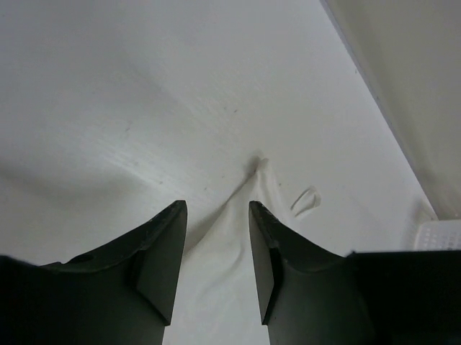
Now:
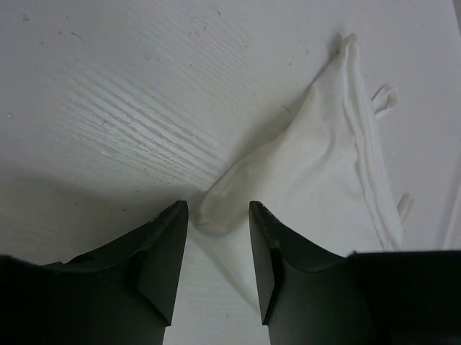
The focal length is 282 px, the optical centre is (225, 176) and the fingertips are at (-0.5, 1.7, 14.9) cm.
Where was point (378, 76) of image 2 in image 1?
[298, 188]
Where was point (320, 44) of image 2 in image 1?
[236, 169]
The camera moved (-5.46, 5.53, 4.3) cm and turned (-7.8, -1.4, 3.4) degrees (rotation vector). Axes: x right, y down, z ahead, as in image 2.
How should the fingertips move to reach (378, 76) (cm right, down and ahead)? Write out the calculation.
Match in image 1: (298, 188)
Lens distortion: small
With the camera's turn undone = (298, 188) rotated by (7.8, 1.4, -3.4) degrees = (305, 145)
Disparity in x = 305 - 378 = -73 px
Pixels from centre = 305 - 225 = 80 px
Depth = (focal length · move right - pixels from centre · move ahead) / disparity = (282 · (-5.46) - 80 · 4.3) / (-73) = (-1539.72 - 344) / (-73) = -1883.72 / (-73) = 25.8 cm
Right of the camera ≈ 14.2 cm
Down from the camera ≈ -9.3 cm
From the fingertips = (right, down, depth) - fingertips = (14.2, -9.3, 25.8) - (-0.5, 1.7, 14.9) = (14.7, -11.0, 10.9) cm
Between the fingers? no
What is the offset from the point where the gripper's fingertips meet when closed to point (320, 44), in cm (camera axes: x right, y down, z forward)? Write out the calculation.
Match in image 1: (236, 169)
Lens distortion: small
With the camera's turn undone = (236, 169) rotated by (7.8, 1.4, -3.4) degrees = (242, 129)
Disparity in y = 129 - 44 = 85 px
Pixels from centre = 129 - 176 = -47 px
Depth = (focal length · move down - pixels from centre · move ahead) / disparity = (282 · 5.53 - (-47) · 4.3) / 85 = (1559.46 - (-202.1)) / 85 = 1761.56 / 85 = 20.7 cm
Right of the camera ≈ 7.1 cm
Down from the camera ≈ -9.8 cm
From the fingertips = (right, down, depth) - fingertips = (7.1, -9.8, 20.7) - (-0.5, 1.7, 14.9) = (7.6, -11.5, 5.8) cm
Between the fingers? no
